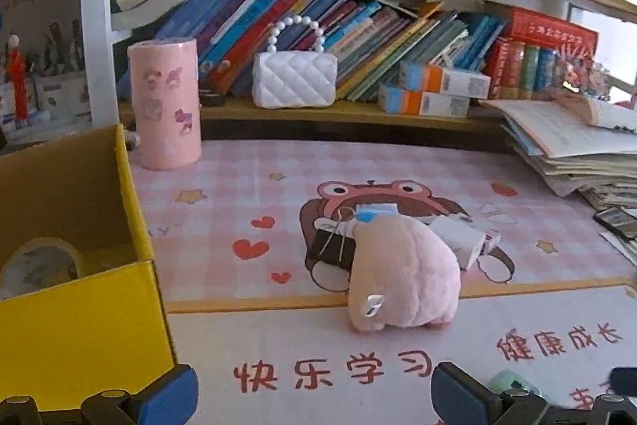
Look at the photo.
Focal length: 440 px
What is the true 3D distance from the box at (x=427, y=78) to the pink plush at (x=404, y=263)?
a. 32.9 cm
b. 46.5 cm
b
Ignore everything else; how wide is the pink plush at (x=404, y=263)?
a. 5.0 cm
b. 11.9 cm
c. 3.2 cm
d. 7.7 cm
d
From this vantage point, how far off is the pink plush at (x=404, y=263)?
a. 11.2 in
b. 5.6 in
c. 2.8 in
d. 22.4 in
a
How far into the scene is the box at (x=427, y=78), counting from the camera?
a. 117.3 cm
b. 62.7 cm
b
